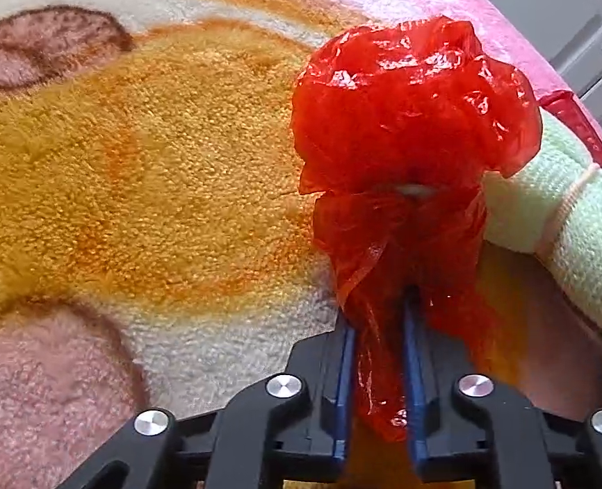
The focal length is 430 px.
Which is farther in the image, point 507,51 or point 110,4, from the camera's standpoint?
point 507,51

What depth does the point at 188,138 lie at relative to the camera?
0.141 metres

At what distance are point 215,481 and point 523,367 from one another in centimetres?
13.1

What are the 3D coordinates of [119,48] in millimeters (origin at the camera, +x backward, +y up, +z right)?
(-147, 74, -75)

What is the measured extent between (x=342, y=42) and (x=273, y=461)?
0.331ft

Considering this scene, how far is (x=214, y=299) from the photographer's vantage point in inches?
4.72

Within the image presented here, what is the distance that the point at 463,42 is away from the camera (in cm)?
10.0

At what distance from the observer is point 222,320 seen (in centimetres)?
11.8

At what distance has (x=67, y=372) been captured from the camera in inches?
3.76

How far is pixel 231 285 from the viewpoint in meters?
0.123

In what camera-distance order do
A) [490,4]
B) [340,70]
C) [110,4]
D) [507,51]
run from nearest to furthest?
[340,70]
[110,4]
[507,51]
[490,4]

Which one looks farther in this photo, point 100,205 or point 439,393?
point 100,205

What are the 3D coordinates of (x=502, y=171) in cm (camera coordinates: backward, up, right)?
(-10.1, 1.9, 5.2)

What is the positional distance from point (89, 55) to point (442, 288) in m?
0.151

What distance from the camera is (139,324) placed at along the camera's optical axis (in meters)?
0.109

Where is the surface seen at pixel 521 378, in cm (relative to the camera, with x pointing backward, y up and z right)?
(-14.2, -5.3, 8.2)

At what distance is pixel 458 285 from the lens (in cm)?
11.6

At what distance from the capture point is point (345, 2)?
0.219 metres

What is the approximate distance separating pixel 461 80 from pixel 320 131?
37 millimetres

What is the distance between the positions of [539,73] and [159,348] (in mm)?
330

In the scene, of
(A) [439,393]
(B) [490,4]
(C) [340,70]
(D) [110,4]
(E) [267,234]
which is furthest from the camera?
(B) [490,4]

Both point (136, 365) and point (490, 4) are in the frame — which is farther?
point (490, 4)
